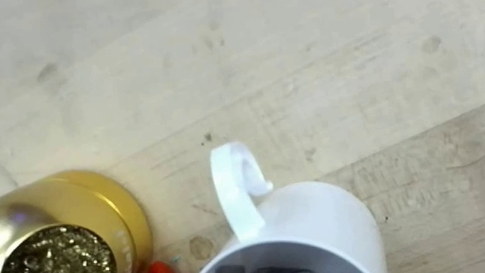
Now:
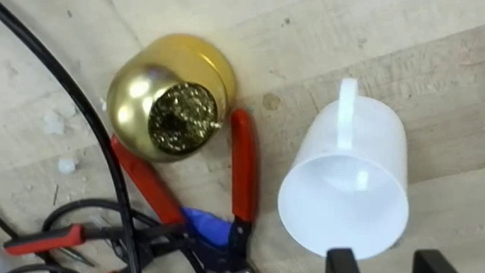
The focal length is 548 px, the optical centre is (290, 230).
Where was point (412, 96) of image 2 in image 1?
[390, 219]
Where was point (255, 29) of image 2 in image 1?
[168, 153]
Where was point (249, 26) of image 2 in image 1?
[160, 150]
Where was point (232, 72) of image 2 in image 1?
[144, 212]
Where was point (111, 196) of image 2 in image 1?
out of view
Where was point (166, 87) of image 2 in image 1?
[29, 234]
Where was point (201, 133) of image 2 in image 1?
out of view
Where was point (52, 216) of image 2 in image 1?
out of view
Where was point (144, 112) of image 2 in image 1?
out of view
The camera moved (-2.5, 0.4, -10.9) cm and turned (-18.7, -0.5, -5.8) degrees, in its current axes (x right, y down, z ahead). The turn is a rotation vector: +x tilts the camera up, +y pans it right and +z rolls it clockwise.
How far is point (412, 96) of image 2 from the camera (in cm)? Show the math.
Match in image 1: (390, 219)
Lens distortion: small
With the camera's turn undone = (390, 219) rotated by (18.7, 0.5, 5.8) degrees = (411, 44)
Shift in y = 44 - 96 = -52 px
Pixels from centre = 44 - 230 = -186 px
Depth = (focal length * move down - pixels from centre * move ahead) / shift = (548 * 0.4 - (-186) * (-10.9)) / (-52) = (219.2 - 2027.4) / (-52) = -1808.2 / (-52) = 34.8 cm
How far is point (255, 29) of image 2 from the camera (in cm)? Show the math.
Match in image 1: (168, 153)
Lens distortion: small
With the camera's turn undone = (168, 153) rotated by (18.7, 0.5, 5.8) degrees = (179, -59)
Shift in y = -59 - 29 = -88 px
Pixels from centre = -59 - 230 = -289 px
Depth = (focal length * move down - pixels from centre * move ahead) / shift = (548 * 0.4 - (-289) * (-10.9)) / (-88) = (219.2 - 3150.1) / (-88) = -2930.9 / (-88) = 33.3 cm
